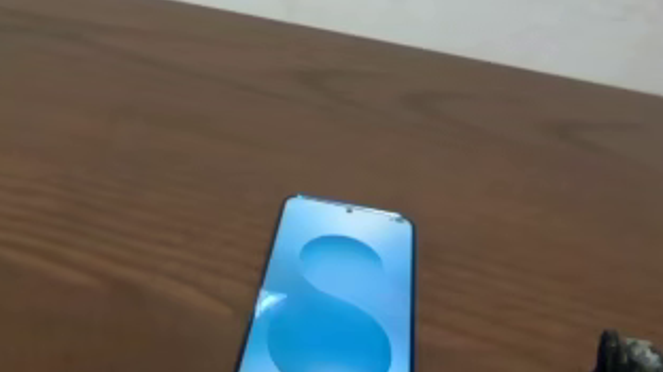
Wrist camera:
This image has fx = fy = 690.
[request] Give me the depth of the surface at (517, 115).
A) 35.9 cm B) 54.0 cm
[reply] B
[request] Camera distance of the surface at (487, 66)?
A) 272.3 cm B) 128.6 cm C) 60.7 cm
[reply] C
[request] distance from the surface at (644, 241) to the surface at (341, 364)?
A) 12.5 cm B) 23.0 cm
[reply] B
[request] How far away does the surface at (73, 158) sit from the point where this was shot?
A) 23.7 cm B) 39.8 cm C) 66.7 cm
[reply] B
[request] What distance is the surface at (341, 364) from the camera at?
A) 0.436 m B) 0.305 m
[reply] B
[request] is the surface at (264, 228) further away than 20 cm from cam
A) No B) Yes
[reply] B
